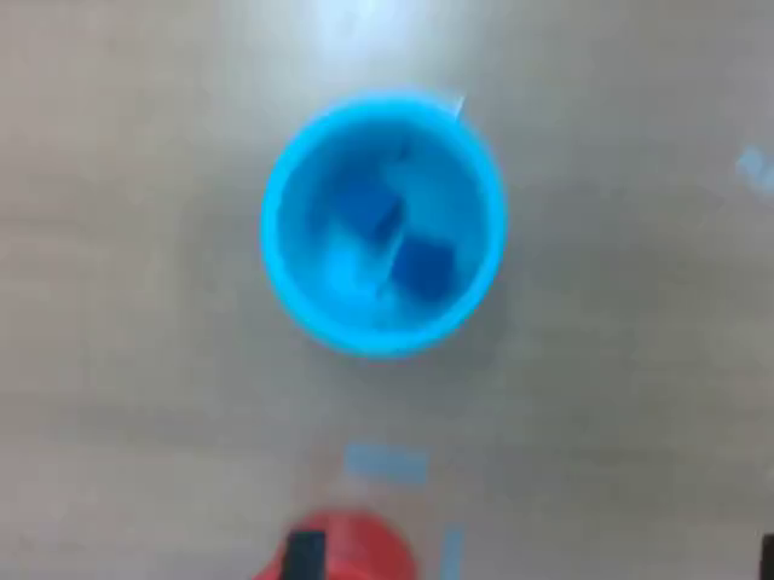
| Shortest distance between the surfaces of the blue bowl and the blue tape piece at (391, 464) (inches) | 2.9 |
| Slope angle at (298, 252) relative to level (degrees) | 86 |
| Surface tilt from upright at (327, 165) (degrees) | 10 |
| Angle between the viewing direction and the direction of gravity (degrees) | 10 |
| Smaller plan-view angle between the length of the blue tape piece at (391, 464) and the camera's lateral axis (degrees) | 8 |
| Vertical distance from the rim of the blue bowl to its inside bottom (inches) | 2.9 |
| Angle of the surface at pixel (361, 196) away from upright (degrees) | 75 |
